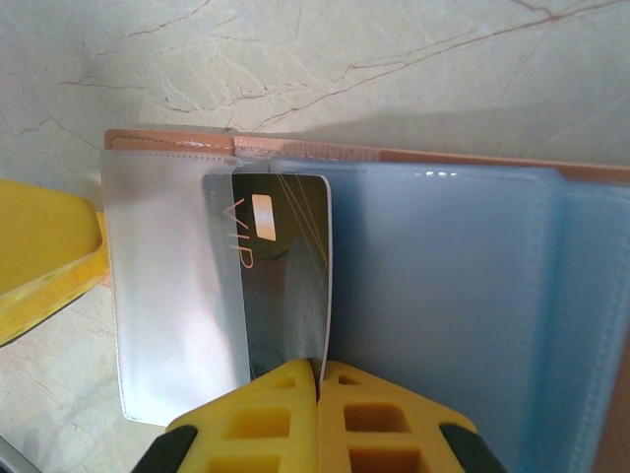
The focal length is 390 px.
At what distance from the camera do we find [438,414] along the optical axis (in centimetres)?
6.5

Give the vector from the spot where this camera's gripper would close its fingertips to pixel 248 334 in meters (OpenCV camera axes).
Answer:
(-0.019, -0.008, 0.016)

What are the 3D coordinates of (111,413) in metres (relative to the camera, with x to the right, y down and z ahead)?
(-0.097, 0.085, 0.186)

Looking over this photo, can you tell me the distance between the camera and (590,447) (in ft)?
0.247

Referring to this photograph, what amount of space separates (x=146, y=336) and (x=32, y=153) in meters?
0.097

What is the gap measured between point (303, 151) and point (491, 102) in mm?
43

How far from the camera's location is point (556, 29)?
0.065 m

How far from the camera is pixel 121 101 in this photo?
0.414ft

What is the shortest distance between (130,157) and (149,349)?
0.219 ft

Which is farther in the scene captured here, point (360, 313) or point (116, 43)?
point (116, 43)

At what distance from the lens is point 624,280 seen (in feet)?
0.208

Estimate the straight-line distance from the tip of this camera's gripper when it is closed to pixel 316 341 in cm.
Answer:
1.3

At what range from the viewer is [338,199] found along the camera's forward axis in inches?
3.34

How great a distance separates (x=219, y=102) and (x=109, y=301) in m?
0.103

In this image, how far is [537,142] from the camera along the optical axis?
70 mm

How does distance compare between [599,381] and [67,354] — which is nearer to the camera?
[599,381]

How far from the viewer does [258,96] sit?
0.323 feet

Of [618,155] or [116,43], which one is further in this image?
[116,43]

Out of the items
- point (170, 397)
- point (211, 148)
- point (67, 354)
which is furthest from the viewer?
point (67, 354)

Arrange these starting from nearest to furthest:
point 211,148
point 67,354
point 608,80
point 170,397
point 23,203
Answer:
1. point 608,80
2. point 23,203
3. point 211,148
4. point 170,397
5. point 67,354

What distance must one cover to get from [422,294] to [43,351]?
8.64 inches

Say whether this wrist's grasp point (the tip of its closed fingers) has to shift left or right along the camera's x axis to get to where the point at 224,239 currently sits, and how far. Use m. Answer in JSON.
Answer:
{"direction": "left", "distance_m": 0.025}

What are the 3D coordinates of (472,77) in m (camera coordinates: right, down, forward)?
(0.031, -0.030, 0.073)

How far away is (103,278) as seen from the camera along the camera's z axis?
15.7cm

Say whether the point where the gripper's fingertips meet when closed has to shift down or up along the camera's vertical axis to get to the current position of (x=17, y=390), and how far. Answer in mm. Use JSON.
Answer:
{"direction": "down", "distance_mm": 64}

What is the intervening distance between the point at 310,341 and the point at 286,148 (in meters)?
0.048

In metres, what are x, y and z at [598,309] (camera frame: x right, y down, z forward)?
(0.050, 0.013, 0.067)
